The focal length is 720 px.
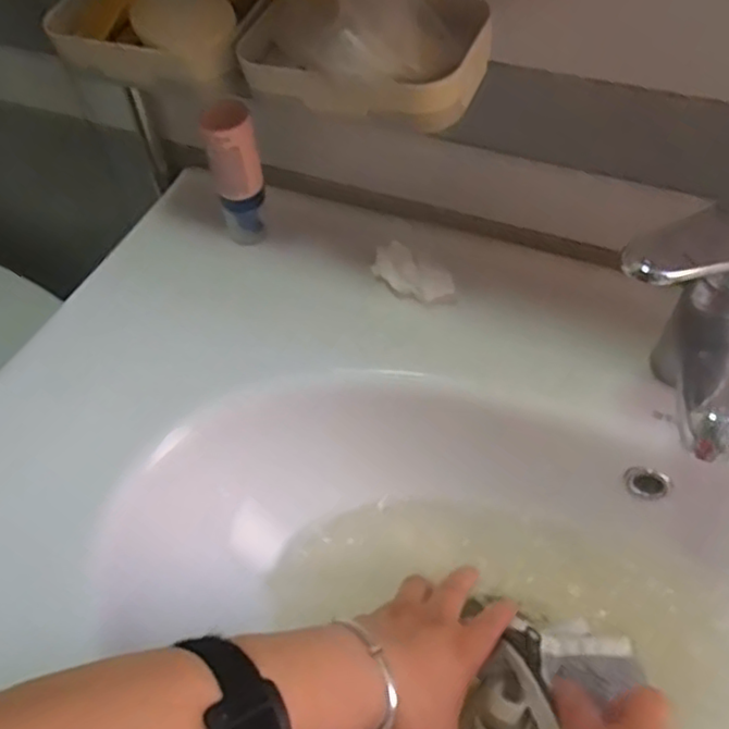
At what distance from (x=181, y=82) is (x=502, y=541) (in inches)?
14.10

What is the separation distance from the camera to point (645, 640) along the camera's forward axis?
0.470 meters

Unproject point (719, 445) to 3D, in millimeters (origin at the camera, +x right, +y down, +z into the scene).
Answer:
(164, 37, 332)

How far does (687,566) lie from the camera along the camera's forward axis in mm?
469

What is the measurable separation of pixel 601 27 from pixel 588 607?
359mm

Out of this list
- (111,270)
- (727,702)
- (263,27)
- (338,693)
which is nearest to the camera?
(338,693)

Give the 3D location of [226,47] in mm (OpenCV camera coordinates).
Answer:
(-77, -177, 401)

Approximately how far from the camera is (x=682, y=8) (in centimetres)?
37.7

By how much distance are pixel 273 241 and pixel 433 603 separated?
0.289 meters

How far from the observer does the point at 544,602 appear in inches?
19.13

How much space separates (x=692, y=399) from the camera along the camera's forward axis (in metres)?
0.343

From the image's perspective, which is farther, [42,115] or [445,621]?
[42,115]

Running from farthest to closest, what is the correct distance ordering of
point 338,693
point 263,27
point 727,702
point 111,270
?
point 111,270
point 727,702
point 263,27
point 338,693

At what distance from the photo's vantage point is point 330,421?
19.66 inches

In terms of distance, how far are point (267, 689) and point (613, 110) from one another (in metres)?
0.370

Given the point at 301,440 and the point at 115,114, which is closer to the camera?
the point at 301,440

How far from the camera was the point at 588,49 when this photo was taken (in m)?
0.406

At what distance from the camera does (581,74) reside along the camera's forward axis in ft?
1.367

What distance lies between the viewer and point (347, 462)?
0.508m

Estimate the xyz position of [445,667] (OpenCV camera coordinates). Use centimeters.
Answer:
(4.4, 16.3, 38.6)

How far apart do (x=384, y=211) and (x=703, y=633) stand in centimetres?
36.6

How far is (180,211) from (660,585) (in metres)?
0.447

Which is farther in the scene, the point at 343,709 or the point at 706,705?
the point at 706,705
